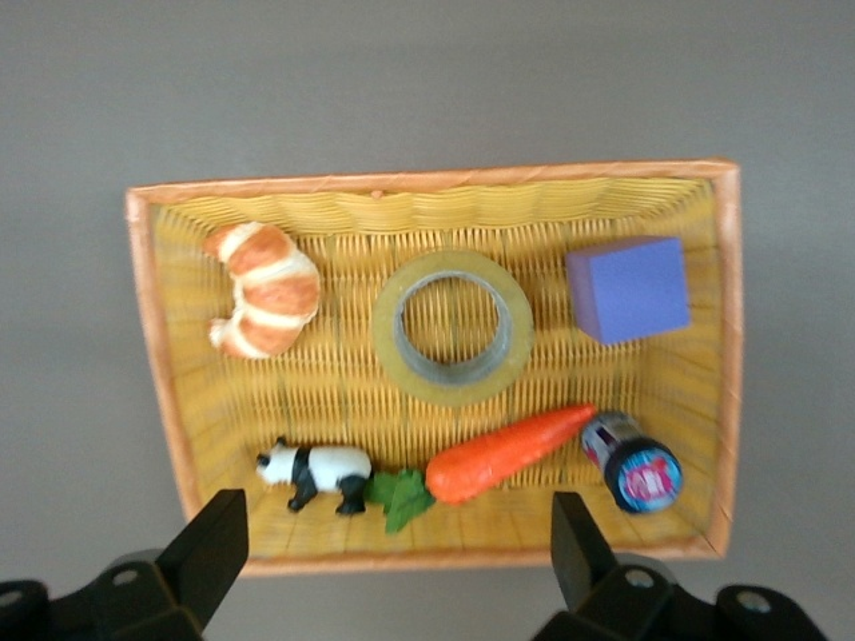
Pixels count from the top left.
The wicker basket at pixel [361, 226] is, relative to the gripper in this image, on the left.
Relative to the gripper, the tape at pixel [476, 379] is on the right.
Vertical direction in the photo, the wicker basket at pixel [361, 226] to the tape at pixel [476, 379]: down.
